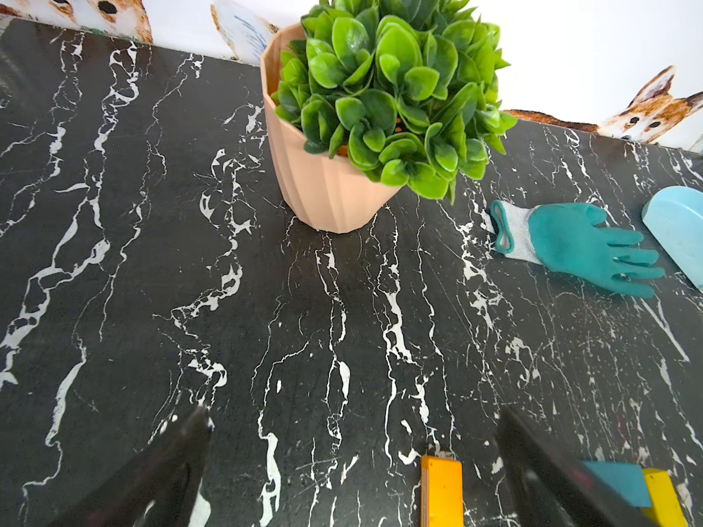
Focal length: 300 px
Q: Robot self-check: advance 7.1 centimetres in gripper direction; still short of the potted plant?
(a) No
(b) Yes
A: (b) Yes
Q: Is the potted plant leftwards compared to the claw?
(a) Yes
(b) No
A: (b) No
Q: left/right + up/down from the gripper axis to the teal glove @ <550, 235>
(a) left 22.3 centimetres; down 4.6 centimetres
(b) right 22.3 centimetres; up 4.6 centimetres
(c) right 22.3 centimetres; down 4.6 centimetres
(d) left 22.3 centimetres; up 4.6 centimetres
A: (c) right 22.3 centimetres; down 4.6 centimetres
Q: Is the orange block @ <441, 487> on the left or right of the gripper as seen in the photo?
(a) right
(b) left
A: (a) right
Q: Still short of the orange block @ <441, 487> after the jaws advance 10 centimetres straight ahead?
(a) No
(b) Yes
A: (a) No
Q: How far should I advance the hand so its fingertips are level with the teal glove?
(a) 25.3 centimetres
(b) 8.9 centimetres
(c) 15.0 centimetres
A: (a) 25.3 centimetres
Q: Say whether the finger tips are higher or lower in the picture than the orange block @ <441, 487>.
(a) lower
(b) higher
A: (b) higher
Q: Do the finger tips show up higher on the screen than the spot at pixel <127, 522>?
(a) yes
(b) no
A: (a) yes
